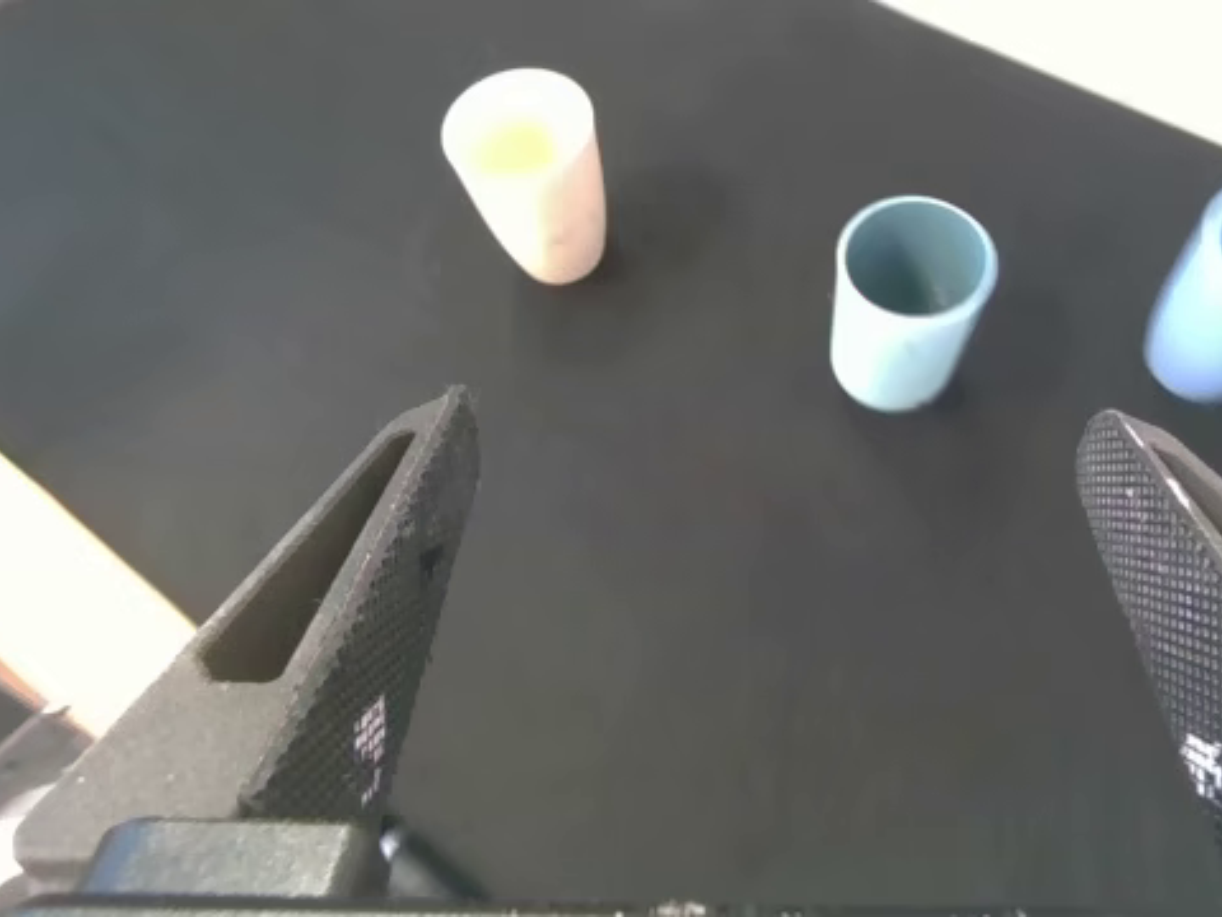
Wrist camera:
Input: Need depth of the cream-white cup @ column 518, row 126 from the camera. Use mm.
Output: Roughly 447 mm
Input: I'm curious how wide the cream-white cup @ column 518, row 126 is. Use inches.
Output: Roughly 2.8 in
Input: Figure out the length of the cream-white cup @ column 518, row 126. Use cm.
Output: Roughly 11.3 cm
